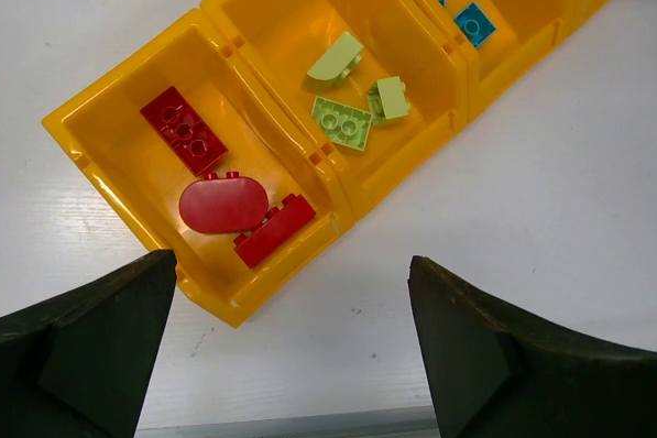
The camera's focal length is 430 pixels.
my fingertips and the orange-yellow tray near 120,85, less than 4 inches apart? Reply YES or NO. NO
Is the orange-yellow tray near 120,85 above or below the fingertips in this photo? above
